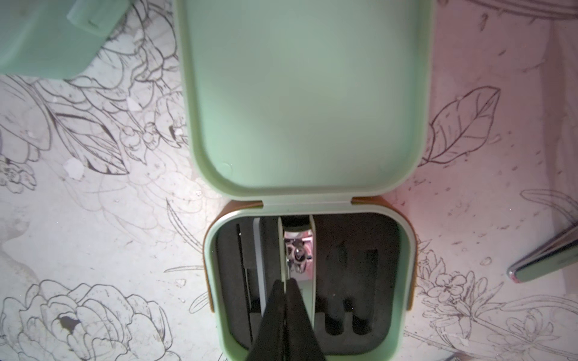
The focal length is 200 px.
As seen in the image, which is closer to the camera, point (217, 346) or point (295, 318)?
point (295, 318)

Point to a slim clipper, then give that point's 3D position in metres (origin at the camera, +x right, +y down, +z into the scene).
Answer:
[299, 253], at (0.008, 0.038, 0.107)

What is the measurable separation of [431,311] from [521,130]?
113 mm

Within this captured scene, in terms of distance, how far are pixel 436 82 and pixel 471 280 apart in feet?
0.384

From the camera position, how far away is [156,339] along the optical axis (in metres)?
0.145

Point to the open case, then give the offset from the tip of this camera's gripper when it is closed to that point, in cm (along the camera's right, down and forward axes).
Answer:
(406,265), offset (6.4, -0.6, 1.3)

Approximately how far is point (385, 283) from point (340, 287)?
0.083ft

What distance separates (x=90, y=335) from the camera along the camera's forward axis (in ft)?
0.480

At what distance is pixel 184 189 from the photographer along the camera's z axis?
0.380 feet

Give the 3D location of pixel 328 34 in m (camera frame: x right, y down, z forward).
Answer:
(0.020, -0.060, 0.091)

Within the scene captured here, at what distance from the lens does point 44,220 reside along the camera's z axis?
123mm

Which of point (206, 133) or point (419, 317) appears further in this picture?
point (419, 317)

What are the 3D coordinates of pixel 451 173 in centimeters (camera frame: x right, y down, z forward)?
(9.0, -0.1, 11.0)

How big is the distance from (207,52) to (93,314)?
180 mm

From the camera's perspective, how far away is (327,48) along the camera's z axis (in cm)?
9.3

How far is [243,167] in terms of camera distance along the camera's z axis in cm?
10.9

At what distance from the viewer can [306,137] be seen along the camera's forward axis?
0.104 m

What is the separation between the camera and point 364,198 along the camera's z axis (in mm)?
108

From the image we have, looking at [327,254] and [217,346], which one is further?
[217,346]
